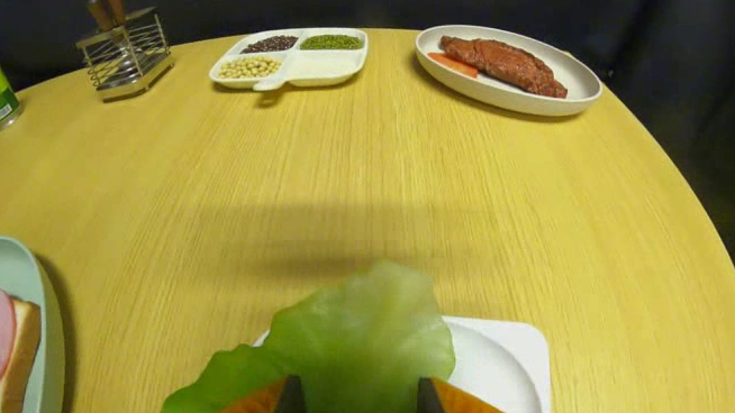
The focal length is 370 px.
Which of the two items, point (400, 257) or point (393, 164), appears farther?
point (393, 164)

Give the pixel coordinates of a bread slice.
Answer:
[11,387]

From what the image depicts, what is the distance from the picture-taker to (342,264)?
19.6 centimetres

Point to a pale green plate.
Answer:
(28, 276)

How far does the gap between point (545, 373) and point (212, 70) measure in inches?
16.69

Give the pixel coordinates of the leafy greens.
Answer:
(355, 354)

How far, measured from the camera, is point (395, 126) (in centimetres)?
30.2

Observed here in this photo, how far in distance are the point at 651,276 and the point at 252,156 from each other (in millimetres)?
303

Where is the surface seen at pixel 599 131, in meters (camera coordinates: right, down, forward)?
(0.233, -0.094, 0.315)

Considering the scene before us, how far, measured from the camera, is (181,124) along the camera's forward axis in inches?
12.40

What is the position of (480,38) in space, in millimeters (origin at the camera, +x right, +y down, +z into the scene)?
(145, -256, 422)

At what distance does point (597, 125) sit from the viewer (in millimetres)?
323

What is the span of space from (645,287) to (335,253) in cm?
19.8

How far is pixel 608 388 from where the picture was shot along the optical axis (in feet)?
0.436

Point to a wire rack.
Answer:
[126,54]

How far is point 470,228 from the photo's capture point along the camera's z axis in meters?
0.217

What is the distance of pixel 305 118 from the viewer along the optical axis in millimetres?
313

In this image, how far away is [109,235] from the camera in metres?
0.210

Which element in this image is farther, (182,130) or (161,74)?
(161,74)

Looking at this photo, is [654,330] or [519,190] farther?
[519,190]

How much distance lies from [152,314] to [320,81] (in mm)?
277
